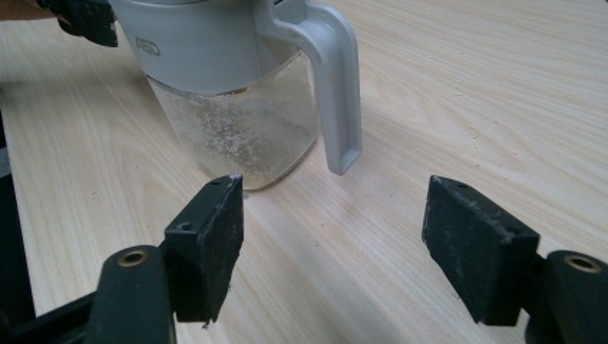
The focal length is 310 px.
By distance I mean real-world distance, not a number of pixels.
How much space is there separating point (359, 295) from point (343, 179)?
6.7cm

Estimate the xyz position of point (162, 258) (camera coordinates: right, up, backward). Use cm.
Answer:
(-2.9, -1.8, -6.4)

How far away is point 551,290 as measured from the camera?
59 millimetres

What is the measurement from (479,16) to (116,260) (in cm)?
36.3

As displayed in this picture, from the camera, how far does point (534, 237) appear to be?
65 mm

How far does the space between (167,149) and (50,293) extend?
102 millimetres

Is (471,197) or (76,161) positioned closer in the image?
(471,197)

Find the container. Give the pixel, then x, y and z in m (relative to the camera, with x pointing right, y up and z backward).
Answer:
(235,92), at (-0.029, 0.034, -0.133)

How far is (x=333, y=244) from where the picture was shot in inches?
6.10

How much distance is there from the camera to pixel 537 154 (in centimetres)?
18.1

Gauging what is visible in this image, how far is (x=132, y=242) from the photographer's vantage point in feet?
0.55

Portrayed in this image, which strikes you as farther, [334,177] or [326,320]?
[334,177]

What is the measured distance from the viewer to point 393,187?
17.5 centimetres

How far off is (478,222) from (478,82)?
0.652 feet

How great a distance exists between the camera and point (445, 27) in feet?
0.96

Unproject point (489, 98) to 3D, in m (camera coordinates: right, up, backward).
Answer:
(0.132, 0.053, -0.218)

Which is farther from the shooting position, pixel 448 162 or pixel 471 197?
pixel 448 162

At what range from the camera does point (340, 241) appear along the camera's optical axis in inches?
6.13
